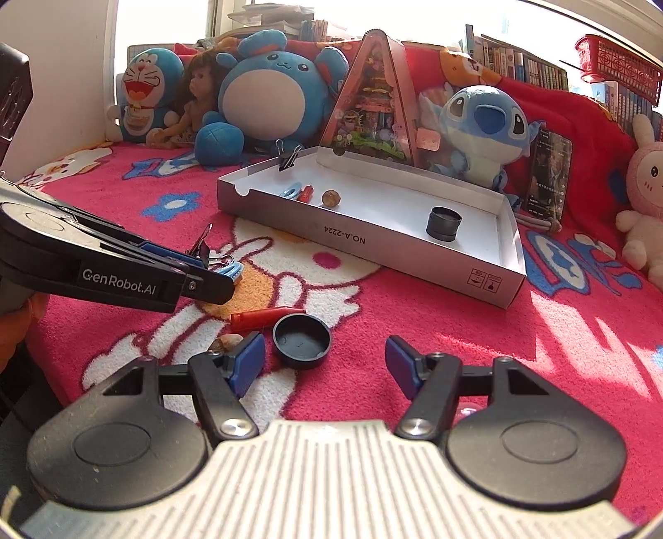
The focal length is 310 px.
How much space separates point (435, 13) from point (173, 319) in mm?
859

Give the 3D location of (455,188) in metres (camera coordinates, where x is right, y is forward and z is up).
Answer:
(0.179, 0.402, 0.108)

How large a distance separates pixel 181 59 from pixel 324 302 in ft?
2.357

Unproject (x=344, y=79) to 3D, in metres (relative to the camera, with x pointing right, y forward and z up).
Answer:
(0.027, 0.432, 0.295)

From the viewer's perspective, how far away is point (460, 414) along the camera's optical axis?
12.8cm

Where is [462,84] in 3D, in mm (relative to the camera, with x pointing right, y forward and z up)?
(237, 444, 319)

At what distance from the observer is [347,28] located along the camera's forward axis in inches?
26.20

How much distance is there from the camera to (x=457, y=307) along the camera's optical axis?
219 mm

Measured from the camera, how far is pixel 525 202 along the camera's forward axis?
44.2 centimetres

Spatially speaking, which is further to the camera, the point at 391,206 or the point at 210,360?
the point at 391,206

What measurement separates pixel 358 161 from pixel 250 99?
21.1cm

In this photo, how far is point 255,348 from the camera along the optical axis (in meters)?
0.112

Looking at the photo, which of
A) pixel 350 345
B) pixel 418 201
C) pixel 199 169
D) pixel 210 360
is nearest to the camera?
pixel 210 360

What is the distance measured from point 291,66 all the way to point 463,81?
30.2 cm

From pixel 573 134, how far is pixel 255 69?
57.2cm

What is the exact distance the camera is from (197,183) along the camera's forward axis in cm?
37.4

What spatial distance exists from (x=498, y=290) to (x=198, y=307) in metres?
0.221

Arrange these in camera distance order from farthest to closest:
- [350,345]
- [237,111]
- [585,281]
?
[237,111] → [585,281] → [350,345]

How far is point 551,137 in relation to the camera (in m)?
0.404

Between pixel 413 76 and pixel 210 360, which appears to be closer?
pixel 210 360

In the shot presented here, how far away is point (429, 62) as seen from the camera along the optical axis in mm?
460

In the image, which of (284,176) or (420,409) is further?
(284,176)

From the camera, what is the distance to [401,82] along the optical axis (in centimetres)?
41.0
